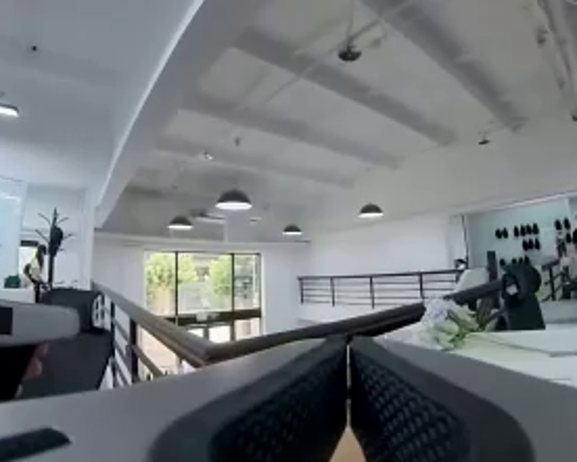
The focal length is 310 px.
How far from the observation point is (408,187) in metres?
6.62

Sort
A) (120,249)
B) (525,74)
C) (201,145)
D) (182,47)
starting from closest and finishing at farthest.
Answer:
1. (182,47)
2. (525,74)
3. (201,145)
4. (120,249)

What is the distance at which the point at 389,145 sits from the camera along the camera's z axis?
630.7 cm

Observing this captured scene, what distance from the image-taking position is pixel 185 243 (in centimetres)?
788.9

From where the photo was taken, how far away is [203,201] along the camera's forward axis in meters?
8.22

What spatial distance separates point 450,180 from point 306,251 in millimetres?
4263

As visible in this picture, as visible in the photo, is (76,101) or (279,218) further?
(279,218)

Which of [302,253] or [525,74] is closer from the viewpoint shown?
[525,74]

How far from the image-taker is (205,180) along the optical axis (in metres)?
7.49

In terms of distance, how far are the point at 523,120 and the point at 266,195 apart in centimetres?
609.7

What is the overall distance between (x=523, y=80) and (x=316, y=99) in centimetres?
317.9

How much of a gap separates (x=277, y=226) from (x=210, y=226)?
168.0 centimetres

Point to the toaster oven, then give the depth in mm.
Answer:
[525, 356], 436 mm

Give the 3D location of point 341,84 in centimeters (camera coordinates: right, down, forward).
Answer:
(70.9, -206.6, 409.0)

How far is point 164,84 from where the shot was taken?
5.236ft

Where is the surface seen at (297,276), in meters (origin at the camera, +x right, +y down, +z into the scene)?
(0.238, 1.236, 8.514)

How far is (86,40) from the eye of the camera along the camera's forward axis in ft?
9.97

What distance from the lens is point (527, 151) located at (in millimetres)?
4744
